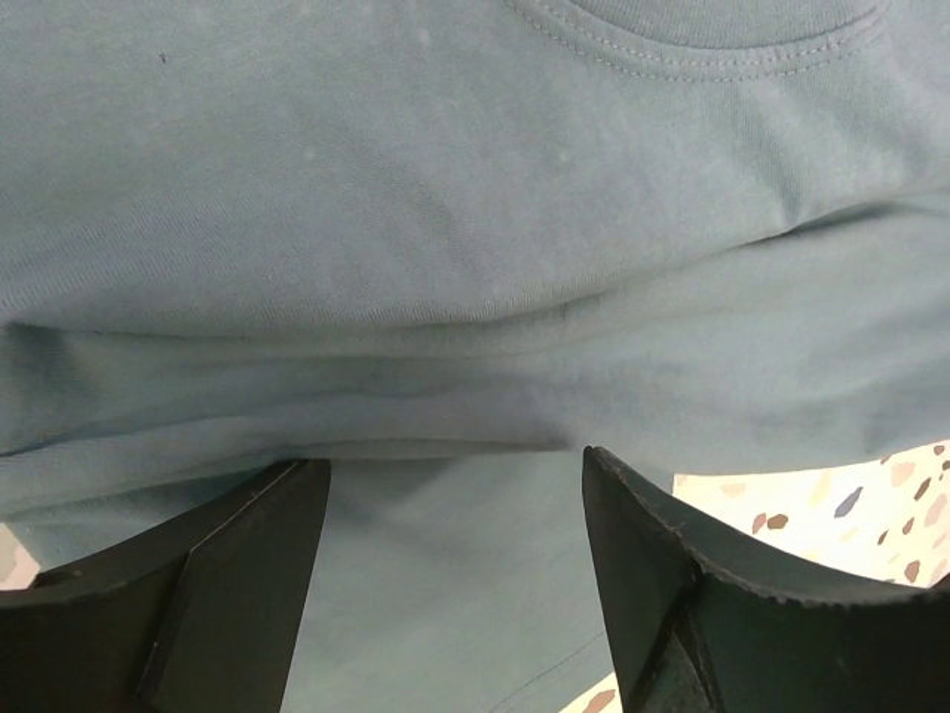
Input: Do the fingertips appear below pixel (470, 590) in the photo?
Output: No.
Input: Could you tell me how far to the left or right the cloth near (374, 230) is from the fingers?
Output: Probably 0.6 inches left.
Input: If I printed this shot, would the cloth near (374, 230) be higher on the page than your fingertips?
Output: Yes.
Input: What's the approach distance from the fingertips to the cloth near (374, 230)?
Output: Estimated 0.8 inches.
